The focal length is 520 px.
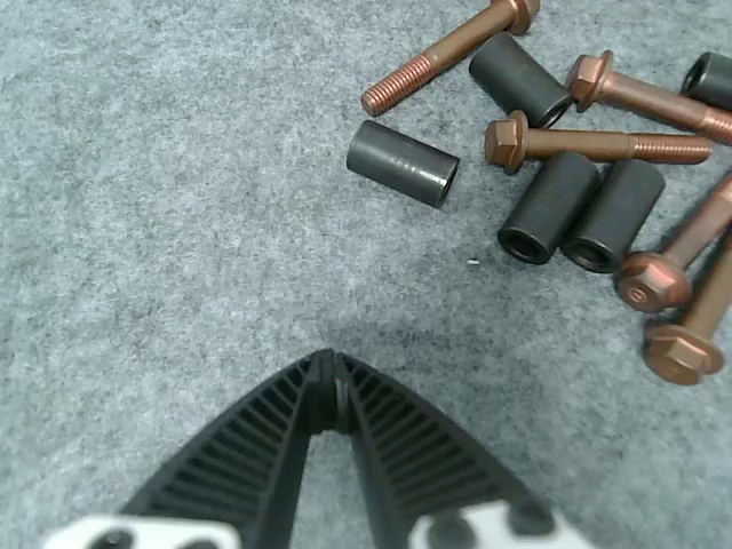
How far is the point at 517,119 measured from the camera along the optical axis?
166 mm

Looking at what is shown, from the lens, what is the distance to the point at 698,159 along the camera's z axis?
0.571 feet

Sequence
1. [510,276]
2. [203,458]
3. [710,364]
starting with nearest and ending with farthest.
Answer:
[203,458], [710,364], [510,276]

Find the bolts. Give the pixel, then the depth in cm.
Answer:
(595, 144), 17.0 cm

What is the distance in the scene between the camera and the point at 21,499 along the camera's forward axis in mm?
148

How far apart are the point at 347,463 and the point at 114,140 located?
13.8 centimetres

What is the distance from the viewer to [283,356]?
0.526 feet

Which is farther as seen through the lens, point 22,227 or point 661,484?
point 22,227

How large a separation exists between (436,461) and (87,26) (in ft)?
0.691

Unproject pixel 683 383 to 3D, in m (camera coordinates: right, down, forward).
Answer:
(0.091, 0.031, 0.148)

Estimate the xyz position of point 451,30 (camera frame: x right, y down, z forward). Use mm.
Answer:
(34, -94, 200)

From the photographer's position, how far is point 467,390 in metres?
0.156

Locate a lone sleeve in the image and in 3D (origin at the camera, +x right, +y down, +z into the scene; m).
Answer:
[403, 164], at (0.012, -0.035, 0.164)

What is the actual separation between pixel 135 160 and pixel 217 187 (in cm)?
3.2

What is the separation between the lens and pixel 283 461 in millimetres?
90

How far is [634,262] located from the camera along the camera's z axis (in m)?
0.154

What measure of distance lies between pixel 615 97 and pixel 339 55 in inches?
3.98

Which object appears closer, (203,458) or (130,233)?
(203,458)

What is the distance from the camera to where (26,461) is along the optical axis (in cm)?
15.2
